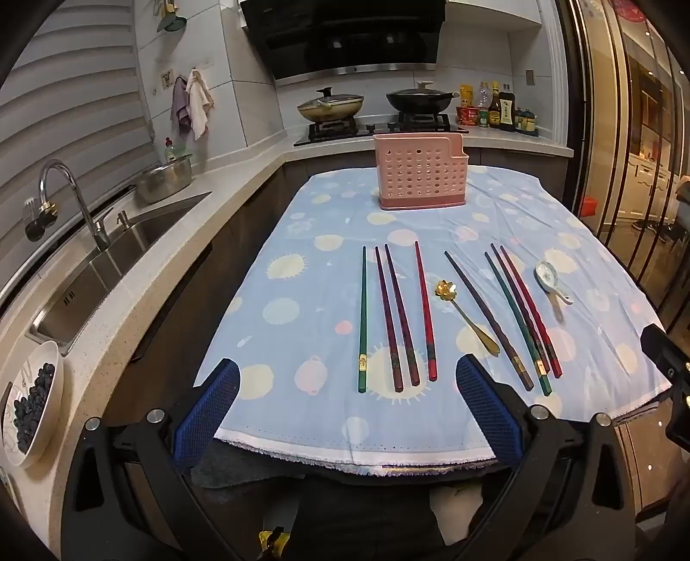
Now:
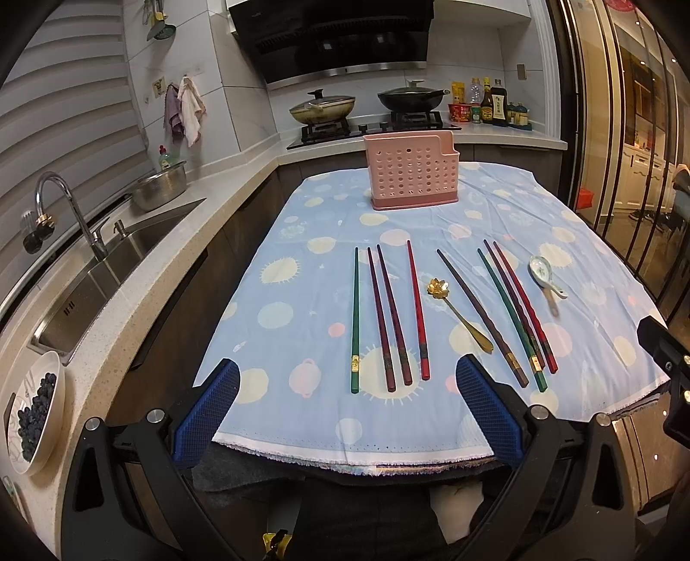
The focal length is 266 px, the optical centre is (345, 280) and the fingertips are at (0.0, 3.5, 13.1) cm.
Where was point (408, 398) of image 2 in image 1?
[415, 399]
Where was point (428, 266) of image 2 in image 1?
[435, 267]
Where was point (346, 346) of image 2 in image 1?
[353, 344]
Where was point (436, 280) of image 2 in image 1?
[444, 282]
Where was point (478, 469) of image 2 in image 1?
[481, 471]
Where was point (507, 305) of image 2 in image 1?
[513, 309]
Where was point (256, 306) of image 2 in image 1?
[261, 301]
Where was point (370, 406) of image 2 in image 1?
[377, 406]
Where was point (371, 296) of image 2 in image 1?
[379, 295]
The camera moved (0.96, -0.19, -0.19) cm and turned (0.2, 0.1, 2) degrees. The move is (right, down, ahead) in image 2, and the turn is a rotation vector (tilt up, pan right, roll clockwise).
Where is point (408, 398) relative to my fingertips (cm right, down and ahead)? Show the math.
Match in image 1: (415, 399)
Lens distortion: too large to triangulate
Depth by eye ≈ 21.6 cm
Right of the camera ≈ 5.6 cm
Down from the camera ≈ 10.6 cm
From the fingertips = (right, down, depth) - fingertips = (5.6, 10.6, 21.6) - (0.0, 3.5, 13.1) = (5.6, 7.1, 8.5) cm
Between the fingers? no
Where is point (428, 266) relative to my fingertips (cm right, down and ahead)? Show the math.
Match in image 1: (435, 267)
Lens distortion: small
Corrected for the turn = (435, 267) rotated by (-0.2, -0.1, -2) degrees = (434, 265)
Parallax in x = 434 - 428 = 6 px, too small to triangulate
Depth by eye ≈ 35.7 cm
Right of the camera ≈ 11.5 cm
Down from the camera ≈ -2.0 cm
From the fingertips = (right, down, depth) - fingertips = (11.5, -2.0, 35.7) - (0.0, 3.5, 13.1) = (11.5, -5.5, 22.6) cm
Between the fingers? no
